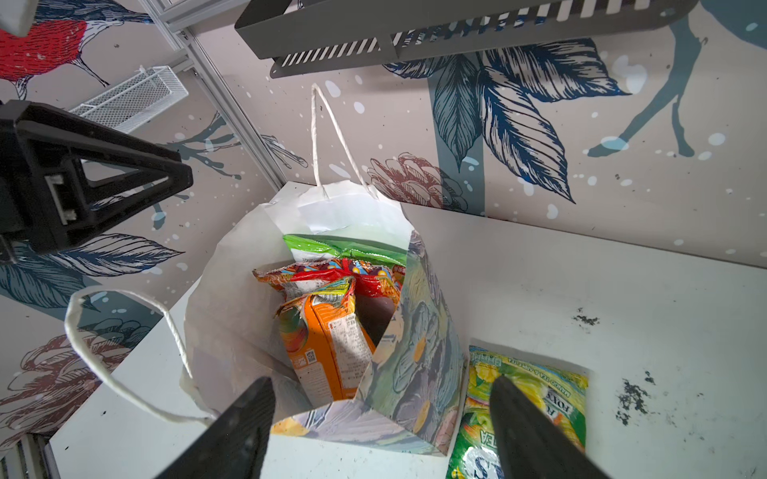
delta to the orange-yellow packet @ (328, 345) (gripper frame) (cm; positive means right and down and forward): (-5.4, 12.3, 13.2)
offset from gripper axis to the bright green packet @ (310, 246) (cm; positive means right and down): (-8.3, 5.8)
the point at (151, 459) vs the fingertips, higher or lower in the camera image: lower
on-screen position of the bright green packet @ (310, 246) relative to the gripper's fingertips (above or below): above
